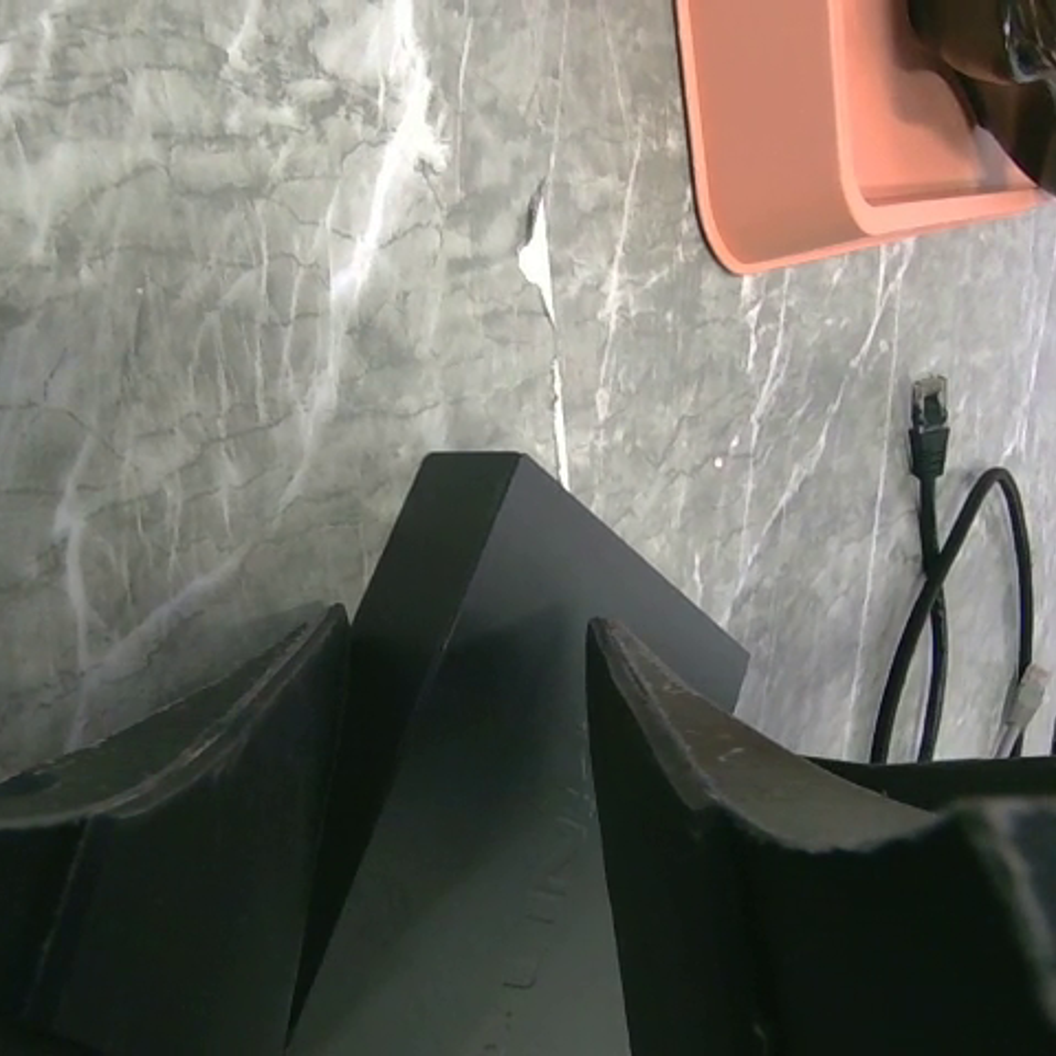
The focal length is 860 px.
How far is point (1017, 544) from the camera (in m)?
0.490
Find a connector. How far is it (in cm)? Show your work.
Location: (929, 438)
Opposite edges: (929, 377), (929, 478)
Span in the image = 478 - 377 = 101 px
Physical span ≈ 4.5 cm
Depth = focal length · physical span / span in the image = 860 · 4.5 / 101 = 38.3 cm
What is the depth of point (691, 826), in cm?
6.8
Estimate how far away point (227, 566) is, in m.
0.138
